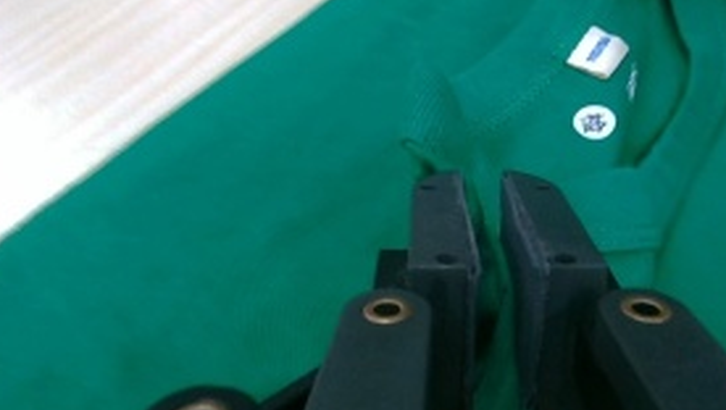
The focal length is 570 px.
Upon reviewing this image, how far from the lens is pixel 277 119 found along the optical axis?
0.194 m

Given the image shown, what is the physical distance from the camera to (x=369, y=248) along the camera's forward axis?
0.166 meters

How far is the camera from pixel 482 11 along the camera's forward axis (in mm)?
218

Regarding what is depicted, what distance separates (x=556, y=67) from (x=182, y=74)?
0.459ft

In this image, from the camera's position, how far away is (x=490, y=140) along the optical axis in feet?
0.432

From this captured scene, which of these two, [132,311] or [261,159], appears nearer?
[132,311]

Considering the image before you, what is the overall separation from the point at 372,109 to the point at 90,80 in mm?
109

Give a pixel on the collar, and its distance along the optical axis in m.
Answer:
[495, 106], 0.137 m

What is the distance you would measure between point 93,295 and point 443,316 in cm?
11.8

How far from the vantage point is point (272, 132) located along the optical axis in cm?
19.1

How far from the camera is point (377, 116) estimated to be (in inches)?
7.57

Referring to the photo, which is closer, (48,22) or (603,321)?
(603,321)

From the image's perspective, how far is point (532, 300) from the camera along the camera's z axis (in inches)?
2.97

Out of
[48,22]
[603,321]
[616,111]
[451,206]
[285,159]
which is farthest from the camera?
[48,22]

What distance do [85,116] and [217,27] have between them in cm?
6.0

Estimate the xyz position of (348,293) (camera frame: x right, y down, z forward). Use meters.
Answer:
(-0.003, 0.024, 0.159)

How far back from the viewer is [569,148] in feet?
0.421

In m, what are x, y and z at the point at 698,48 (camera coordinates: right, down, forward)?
(0.109, -0.051, 0.172)
